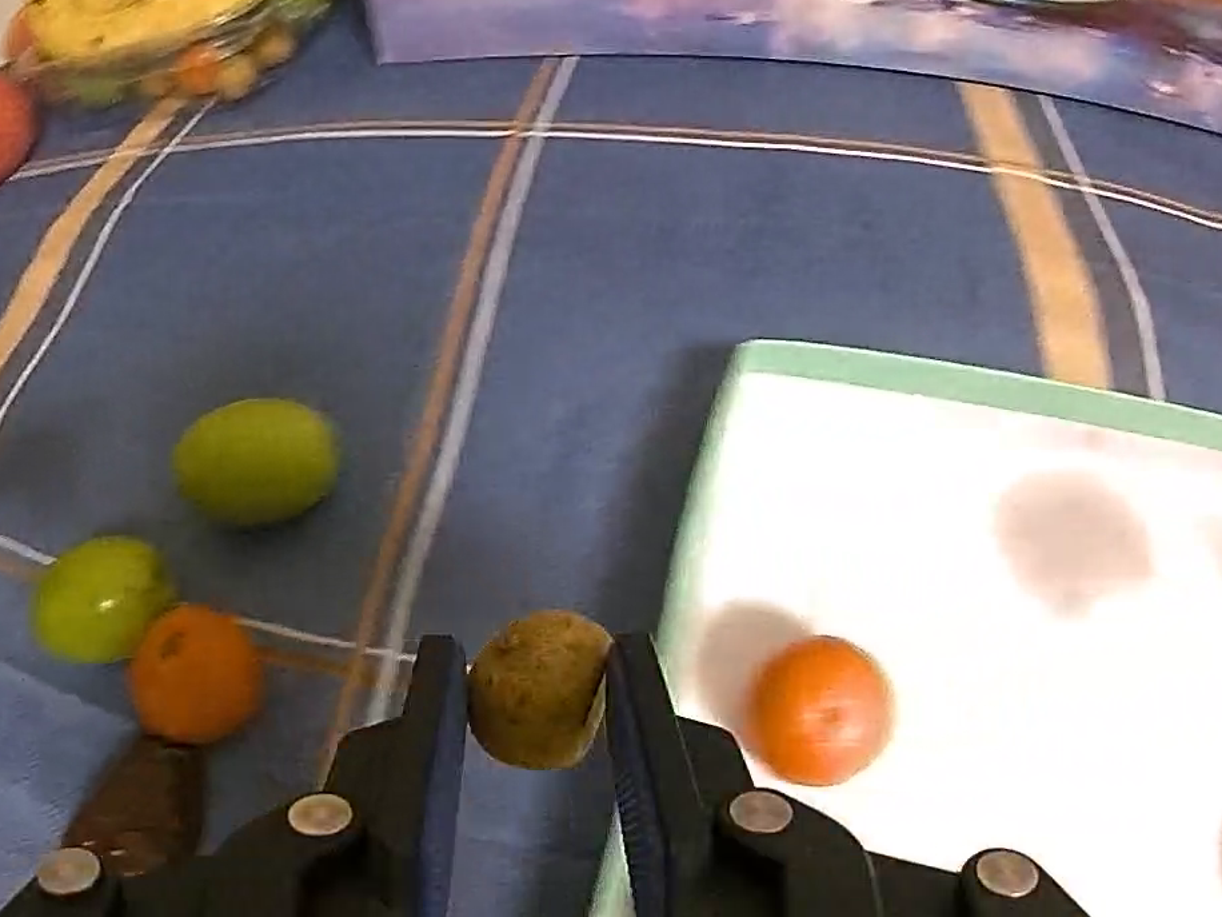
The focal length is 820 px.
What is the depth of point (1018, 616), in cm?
19.3
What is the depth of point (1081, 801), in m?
0.162
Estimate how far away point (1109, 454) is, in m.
0.206
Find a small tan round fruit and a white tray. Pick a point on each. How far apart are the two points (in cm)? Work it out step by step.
Small tan round fruit: at (540, 690), depth ≈ 11.8 cm
White tray: at (1065, 414), depth ≈ 20.3 cm
Gap across the image ≈ 16.3 cm
Depth gap = 20.3 - 11.8 = 8.5 cm
Distance = √(gap across the image² + depth gap²) = √(16.3² + 8.5²) = 18.4 cm
